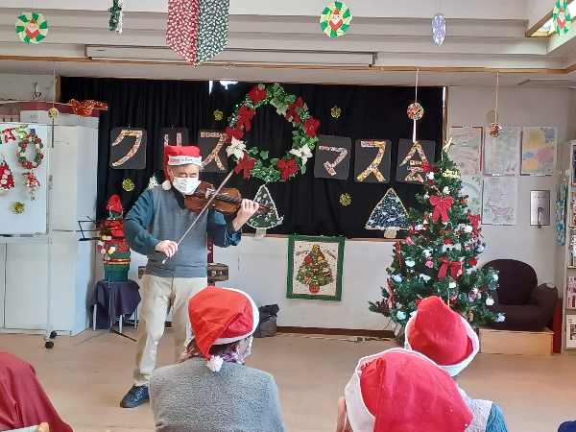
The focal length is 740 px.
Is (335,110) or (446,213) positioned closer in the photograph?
(446,213)

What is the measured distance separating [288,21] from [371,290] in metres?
2.84

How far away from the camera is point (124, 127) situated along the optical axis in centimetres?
728

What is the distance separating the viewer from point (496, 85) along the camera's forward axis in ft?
22.1

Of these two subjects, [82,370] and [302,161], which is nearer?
[82,370]

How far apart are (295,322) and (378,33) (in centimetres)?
300

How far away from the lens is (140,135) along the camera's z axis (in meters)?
7.25

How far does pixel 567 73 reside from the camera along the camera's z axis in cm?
602

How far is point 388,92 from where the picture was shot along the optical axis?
716cm

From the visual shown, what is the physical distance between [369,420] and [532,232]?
575 centimetres

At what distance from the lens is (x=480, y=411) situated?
2.07m

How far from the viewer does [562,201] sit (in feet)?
22.4

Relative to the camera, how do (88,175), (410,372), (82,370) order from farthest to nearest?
(88,175), (82,370), (410,372)

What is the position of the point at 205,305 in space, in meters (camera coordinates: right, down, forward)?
(-0.27, 0.30, 2.44)

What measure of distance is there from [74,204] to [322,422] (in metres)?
3.39

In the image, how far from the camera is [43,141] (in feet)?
20.5

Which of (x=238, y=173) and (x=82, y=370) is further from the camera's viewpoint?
(x=238, y=173)

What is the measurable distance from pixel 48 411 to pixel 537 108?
563cm

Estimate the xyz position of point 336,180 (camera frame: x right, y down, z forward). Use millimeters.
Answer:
(469, -339, 7184)

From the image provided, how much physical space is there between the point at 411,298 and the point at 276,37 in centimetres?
232

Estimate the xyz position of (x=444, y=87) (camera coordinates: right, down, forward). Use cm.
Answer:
(149, -122, 708)

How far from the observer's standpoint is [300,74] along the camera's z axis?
657 centimetres

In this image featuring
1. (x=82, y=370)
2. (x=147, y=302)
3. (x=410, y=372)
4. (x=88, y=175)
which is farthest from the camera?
(x=88, y=175)
